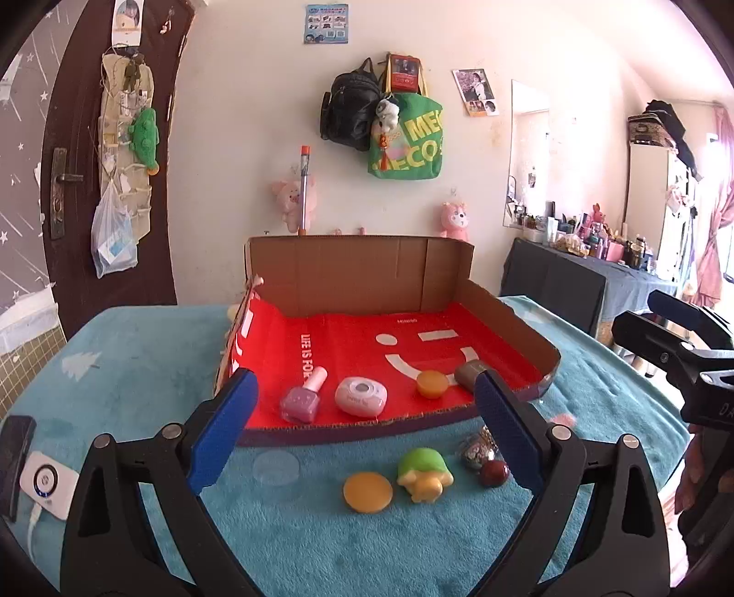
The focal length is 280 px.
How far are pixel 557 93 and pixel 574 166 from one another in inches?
19.58

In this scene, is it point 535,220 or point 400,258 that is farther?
point 535,220

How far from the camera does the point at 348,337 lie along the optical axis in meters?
0.405

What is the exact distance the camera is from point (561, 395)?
0.293 meters

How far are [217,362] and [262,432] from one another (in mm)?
172

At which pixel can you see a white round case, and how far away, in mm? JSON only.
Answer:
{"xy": [360, 396], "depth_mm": 263}

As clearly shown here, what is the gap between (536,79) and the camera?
42.64 inches

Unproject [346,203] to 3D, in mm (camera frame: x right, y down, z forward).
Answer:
(-84, -409, 1245)

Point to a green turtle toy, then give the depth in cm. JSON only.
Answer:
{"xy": [424, 470], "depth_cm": 18.1}

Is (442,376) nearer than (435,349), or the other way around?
(442,376)

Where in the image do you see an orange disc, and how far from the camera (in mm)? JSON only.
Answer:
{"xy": [432, 383], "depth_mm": 298}

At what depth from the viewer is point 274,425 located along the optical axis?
0.239 meters

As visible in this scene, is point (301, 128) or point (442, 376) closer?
point (442, 376)

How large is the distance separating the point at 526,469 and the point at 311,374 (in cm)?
26.8

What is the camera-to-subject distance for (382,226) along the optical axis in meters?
1.312

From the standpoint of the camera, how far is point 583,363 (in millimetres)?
359

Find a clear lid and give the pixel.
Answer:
(276, 468)

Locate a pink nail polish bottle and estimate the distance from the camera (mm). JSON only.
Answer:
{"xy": [302, 399], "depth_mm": 258}

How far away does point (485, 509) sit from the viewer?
6.53 inches

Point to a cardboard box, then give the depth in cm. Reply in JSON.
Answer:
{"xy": [358, 271], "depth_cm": 45.0}

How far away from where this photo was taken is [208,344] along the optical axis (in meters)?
0.364

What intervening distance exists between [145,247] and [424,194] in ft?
4.297

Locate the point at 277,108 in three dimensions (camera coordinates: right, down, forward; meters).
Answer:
(-0.392, -0.829, 1.032)
